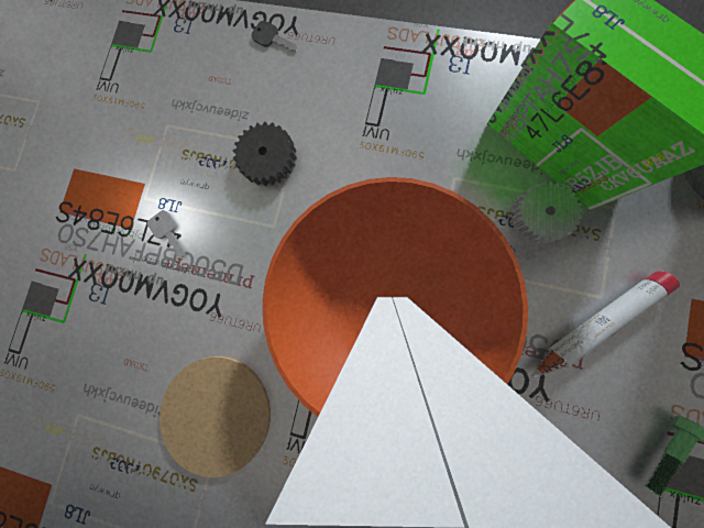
does the camera sit more than 30 cm from the marker near (608, 321)
Write 1 for yes and 0 for no.
Answer:
0
Find the depth of the box near (609, 99). Give it in centimetres.
Answer:
Around 15.6 cm
Report the depth value at the coaster near (215, 416). Give it in centimetres.
Answer:
Around 22.7 cm
How far is the key near (165, 230) from where the picture was taken (centimetres)?
Answer:
Around 24.9 cm
